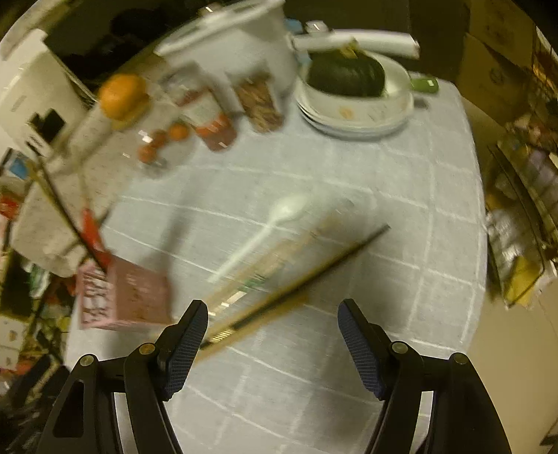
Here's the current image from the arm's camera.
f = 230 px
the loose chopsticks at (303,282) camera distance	22.7 cm
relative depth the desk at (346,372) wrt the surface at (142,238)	-13.8 cm
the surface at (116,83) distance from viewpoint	22.3 cm
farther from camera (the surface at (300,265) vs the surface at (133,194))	the surface at (133,194)
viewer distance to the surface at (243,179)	30.5 cm
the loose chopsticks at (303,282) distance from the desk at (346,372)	10.3 cm
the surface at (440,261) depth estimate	19.5 cm
